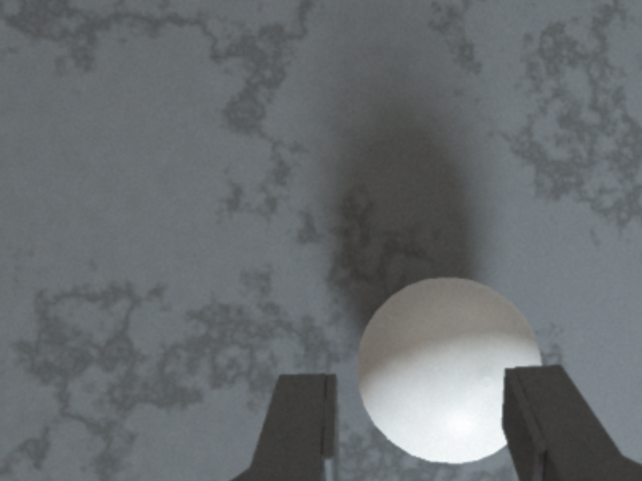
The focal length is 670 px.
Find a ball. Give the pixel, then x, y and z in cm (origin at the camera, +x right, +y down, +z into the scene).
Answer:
(443, 367), at (3.3, 3.4, 17.9)

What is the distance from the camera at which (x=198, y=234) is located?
222 mm

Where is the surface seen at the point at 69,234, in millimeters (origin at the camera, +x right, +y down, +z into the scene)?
(-79, -2, 214)

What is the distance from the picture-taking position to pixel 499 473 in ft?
0.78

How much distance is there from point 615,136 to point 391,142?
9.0cm

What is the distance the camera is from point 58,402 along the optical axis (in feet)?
0.69

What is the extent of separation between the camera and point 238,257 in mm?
224

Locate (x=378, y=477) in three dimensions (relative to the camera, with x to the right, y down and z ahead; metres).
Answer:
(0.020, 0.082, 0.229)

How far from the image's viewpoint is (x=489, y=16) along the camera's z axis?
9.69 inches

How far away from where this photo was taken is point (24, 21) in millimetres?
216

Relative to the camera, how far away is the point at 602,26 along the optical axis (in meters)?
0.26

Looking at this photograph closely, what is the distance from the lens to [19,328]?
0.21 metres
